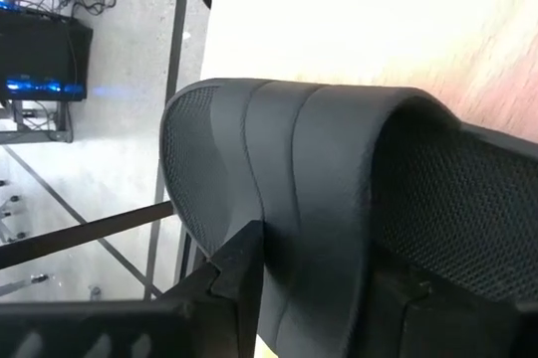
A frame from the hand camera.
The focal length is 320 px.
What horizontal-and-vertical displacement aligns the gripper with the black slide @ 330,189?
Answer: right: 0.4 cm; up: 2.7 cm
